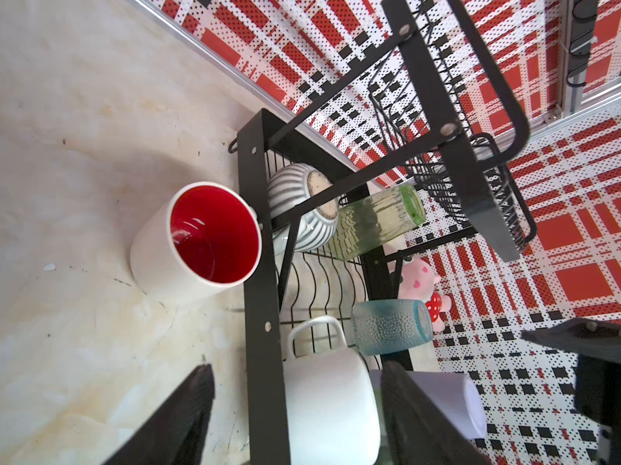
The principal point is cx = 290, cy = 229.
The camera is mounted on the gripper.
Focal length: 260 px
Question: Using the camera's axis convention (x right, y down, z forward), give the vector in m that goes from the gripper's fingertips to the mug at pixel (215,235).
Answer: [-0.083, -0.046, 0.174]

